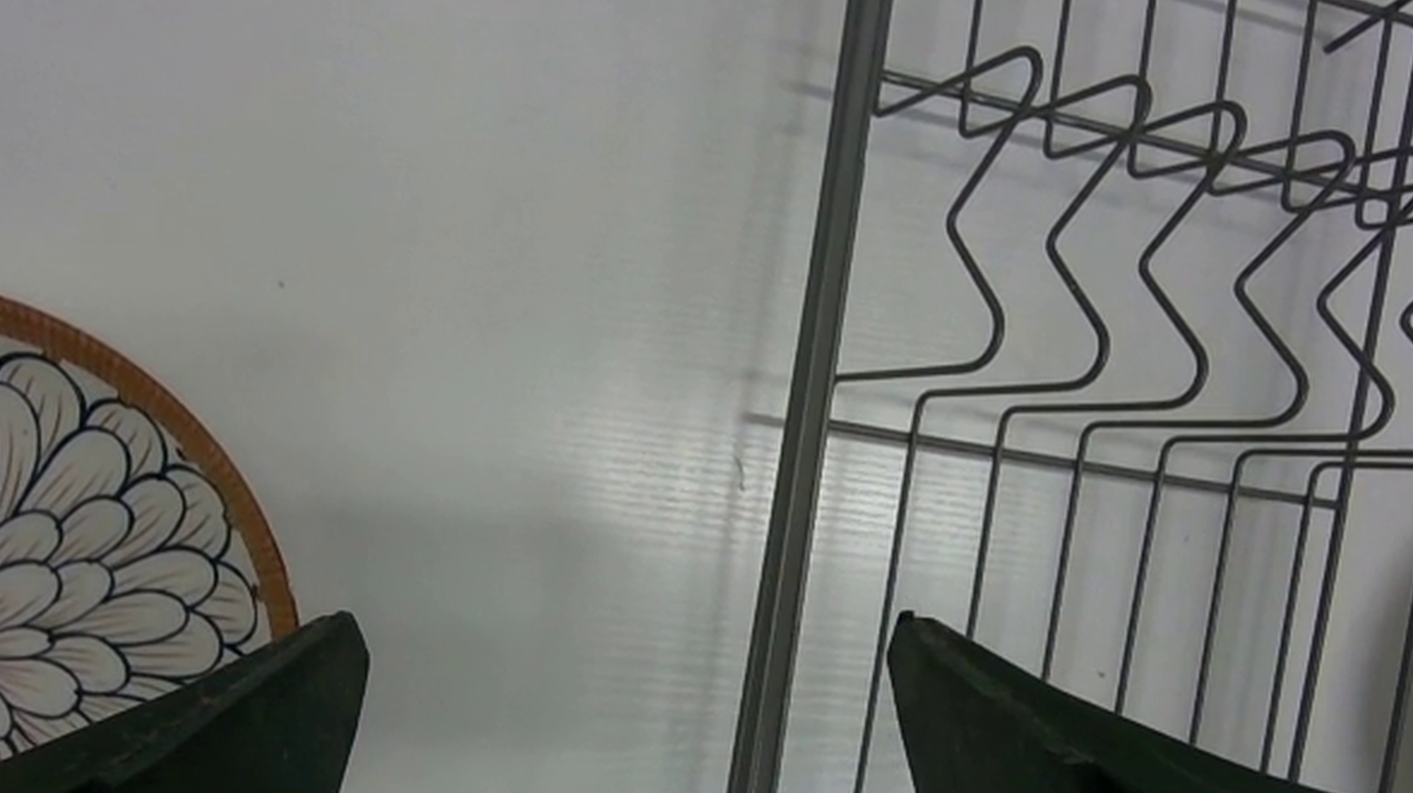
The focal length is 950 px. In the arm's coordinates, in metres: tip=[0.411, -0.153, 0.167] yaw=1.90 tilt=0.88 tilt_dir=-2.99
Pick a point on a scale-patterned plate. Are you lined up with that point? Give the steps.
Scale-patterned plate: pixel (82, 553)
Spot straight below the gripper: (541, 575)
Offset right in the picture ≈ -0.132 m
Offset up in the picture ≈ 0.009 m
Picture right, in the arm's axes = (cos(yaw), sin(yaw)) = (cos(1.90), sin(1.90)) = (-0.323, 0.946)
Picture up, in the arm's axes = (-sin(yaw), cos(yaw)) = (-0.946, -0.323)
Move = offset right · picture right + offset up · picture up = -0.132 · (-0.323, 0.946) + 0.009 · (-0.946, -0.323) = (0.034, -0.128) m
Goal = tip + move = (0.411, -0.153) + (0.034, -0.128) = (0.445, -0.281) m
Distance to move = √(0.034² + (-0.128)²) = 0.132 m
Lined up (within 0.02 m)? 0.132 ≥ 0.02, so no
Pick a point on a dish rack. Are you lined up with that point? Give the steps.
Dish rack: pixel (1101, 421)
Spot straight below the gripper: (541, 575)
Offset right in the picture ≈ 0.199 m
Offset up in the picture ≈ 0.050 m
Picture right, in the arm's axes = (cos(yaw), sin(yaw)) = (cos(1.90), sin(1.90)) = (-0.323, 0.946)
Picture up, in the arm's axes = (-sin(yaw), cos(yaw)) = (-0.946, -0.323)
Move = offset right · picture right + offset up · picture up = 0.199 · (-0.323, 0.946) + 0.050 · (-0.946, -0.323) = (-0.112, 0.172) m
Goal = tip + move = (0.411, -0.153) + (-0.112, 0.172) = (0.299, 0.019) m
Distance to move = √((-0.112)² + 0.172²) = 0.205 m
Lined up (within 0.02 m)? 0.205 ≥ 0.02, so no
